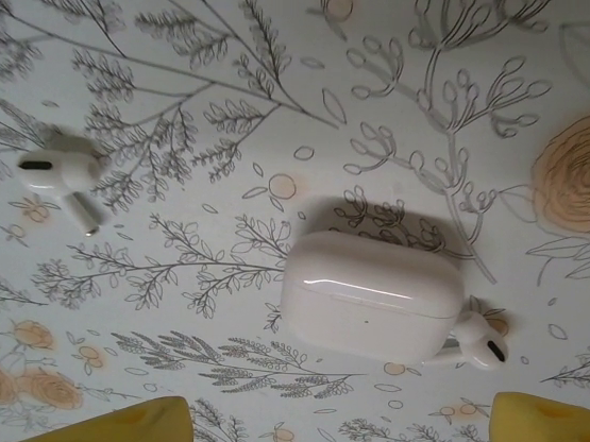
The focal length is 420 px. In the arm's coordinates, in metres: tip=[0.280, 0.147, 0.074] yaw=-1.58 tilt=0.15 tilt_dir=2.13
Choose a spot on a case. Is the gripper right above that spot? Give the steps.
Case: pixel (372, 298)
Spot straight below the gripper: (355, 302)
Offset right in the picture: about 0.005 m
Offset up in the picture: about 0.002 m
Picture right, in the arm's axes = (cos(yaw), sin(yaw)) = (cos(-1.58), sin(-1.58)) = (-0.009, -1.000)
Picture up, in the arm's axes = (-sin(yaw), cos(yaw)) = (1.000, -0.009)
Move = offset right * picture right + offset up * picture up = 0.005 * (-0.009, -1.000) + 0.002 * (1.000, -0.009) = (0.002, -0.005) m
New position = tip + move = (0.280, 0.147) + (0.002, -0.005) = (0.282, 0.142) m
Length of the move = sqrt(0.002^2 + (-0.005)^2) = 0.005 m
Lined up (within 0.02 m)? 0.005 < 0.02, so yes
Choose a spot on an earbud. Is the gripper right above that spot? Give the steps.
Earbud: pixel (56, 172)
Spot straight below the gripper: (355, 302)
Offset right in the picture: about -0.095 m
Offset up in the picture: about 0.037 m
Picture right, in the arm's axes = (cos(yaw), sin(yaw)) = (cos(-1.58), sin(-1.58)) = (-0.009, -1.000)
Picture up, in the arm's axes = (-sin(yaw), cos(yaw)) = (1.000, -0.009)
Move = offset right * picture right + offset up * picture up = -0.095 * (-0.009, -1.000) + 0.037 * (1.000, -0.009) = (0.038, 0.095) m
New position = tip + move = (0.280, 0.147) + (0.038, 0.095) = (0.318, 0.242) m
Length of the move = sqrt(0.038^2 + 0.095^2) = 0.102 m
Lined up (within 0.02 m)? 0.102 >= 0.02, so no
